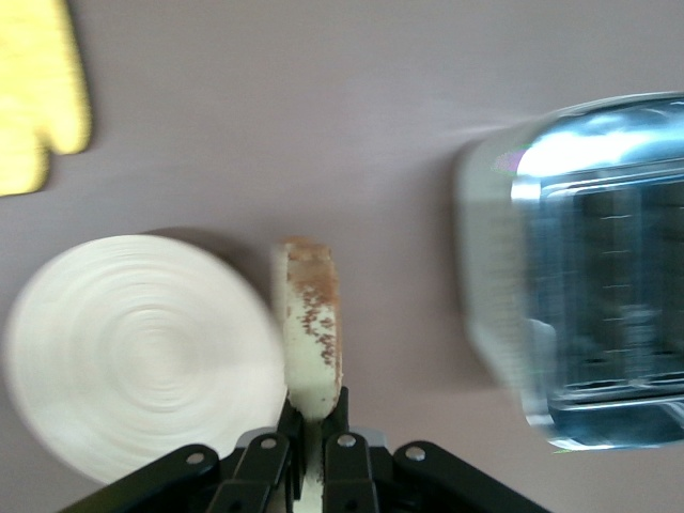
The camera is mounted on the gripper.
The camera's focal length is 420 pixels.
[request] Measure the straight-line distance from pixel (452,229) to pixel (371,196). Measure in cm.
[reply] about 9.8 cm
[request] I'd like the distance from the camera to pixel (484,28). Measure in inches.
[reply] about 16.6 in
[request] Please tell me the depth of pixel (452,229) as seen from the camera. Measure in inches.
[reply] about 18.1 in
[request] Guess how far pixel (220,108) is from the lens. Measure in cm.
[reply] about 44.3 cm
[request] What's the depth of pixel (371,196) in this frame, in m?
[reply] about 0.456 m
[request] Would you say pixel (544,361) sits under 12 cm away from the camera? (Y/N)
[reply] N
